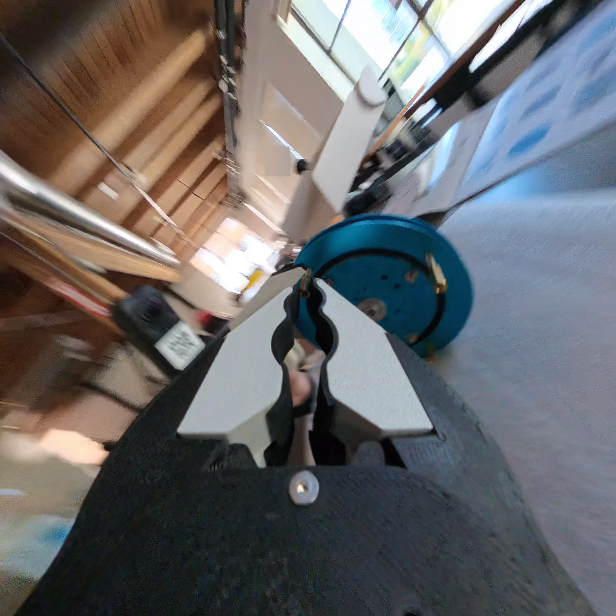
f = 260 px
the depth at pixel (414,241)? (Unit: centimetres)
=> Approximately 14.2 centimetres.
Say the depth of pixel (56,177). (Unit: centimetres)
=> Approximately 288.2 centimetres.
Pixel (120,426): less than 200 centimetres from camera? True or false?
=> False.
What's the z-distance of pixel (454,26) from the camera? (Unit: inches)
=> Approximately 106.2 inches.
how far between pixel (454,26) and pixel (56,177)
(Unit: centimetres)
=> Approximately 458.0 centimetres.
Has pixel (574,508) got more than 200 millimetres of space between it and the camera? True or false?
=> False.
